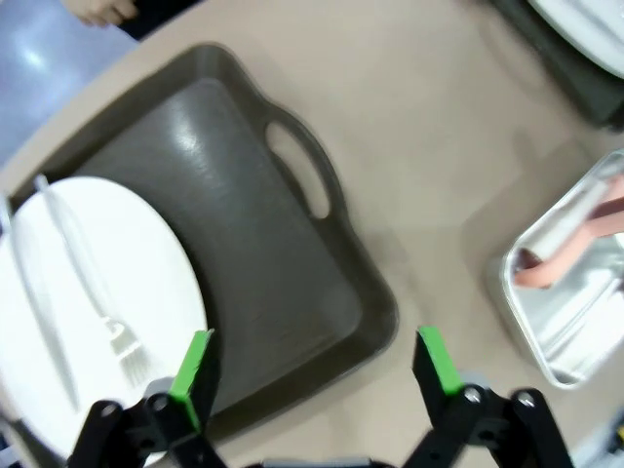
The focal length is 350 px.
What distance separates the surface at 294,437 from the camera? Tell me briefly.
The surface at 294,437 lies at roughly 25.2 cm from the camera.
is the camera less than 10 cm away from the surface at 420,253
no
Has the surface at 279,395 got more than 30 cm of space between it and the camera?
no
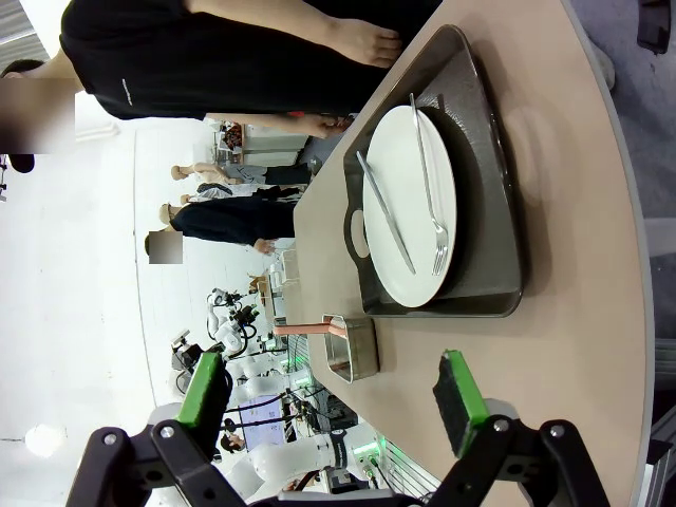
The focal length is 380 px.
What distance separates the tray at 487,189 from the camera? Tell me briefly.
The tray at 487,189 lies at roughly 35.1 cm from the camera.
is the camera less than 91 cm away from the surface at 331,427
no
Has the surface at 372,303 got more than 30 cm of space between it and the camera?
yes
